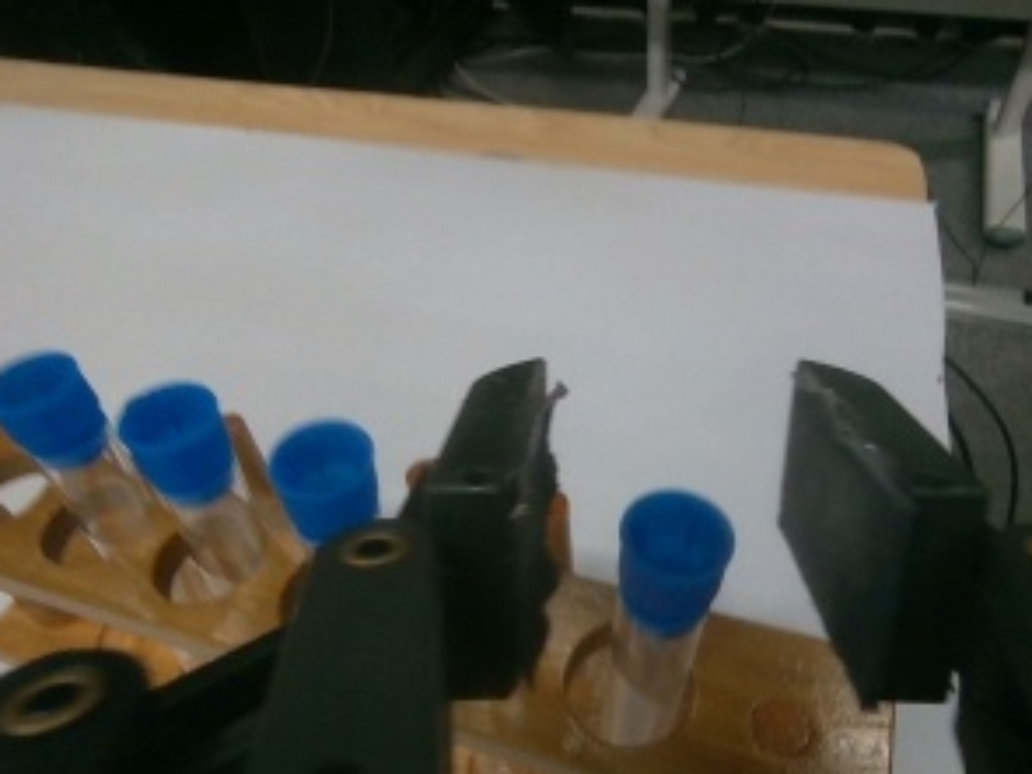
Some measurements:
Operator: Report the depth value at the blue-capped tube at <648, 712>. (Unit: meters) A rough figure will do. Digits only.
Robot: 0.13
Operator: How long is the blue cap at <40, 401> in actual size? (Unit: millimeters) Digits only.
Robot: 22
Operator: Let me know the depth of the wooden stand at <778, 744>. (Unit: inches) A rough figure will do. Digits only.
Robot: 5
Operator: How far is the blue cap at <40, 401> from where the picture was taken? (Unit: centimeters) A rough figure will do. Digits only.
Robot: 13
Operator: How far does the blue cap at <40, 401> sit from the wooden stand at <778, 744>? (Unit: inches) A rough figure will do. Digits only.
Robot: 6
